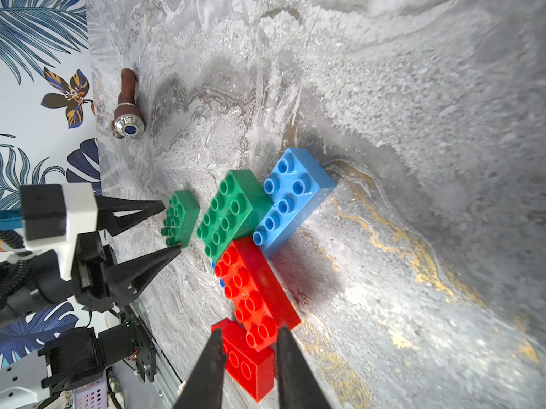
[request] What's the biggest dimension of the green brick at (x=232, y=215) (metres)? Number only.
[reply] 0.065
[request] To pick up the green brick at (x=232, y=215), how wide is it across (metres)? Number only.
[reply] 0.036
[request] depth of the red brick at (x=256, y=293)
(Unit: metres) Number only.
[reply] 0.147
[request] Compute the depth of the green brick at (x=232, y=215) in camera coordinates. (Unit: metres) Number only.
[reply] 0.158
